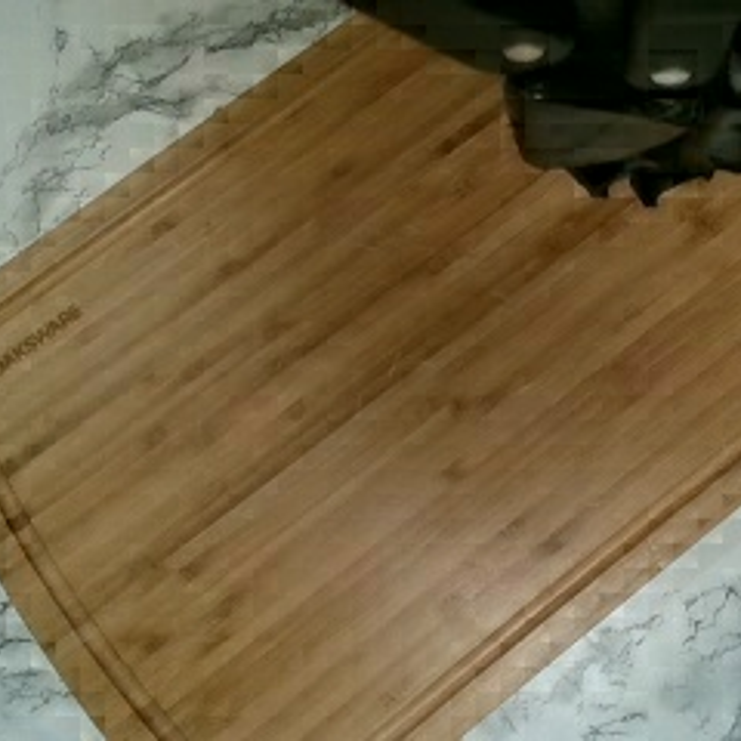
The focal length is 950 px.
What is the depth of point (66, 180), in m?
0.474
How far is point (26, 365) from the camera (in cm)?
43.9
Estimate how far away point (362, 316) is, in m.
0.435
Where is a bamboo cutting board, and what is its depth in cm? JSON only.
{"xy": [402, 402], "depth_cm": 42.5}
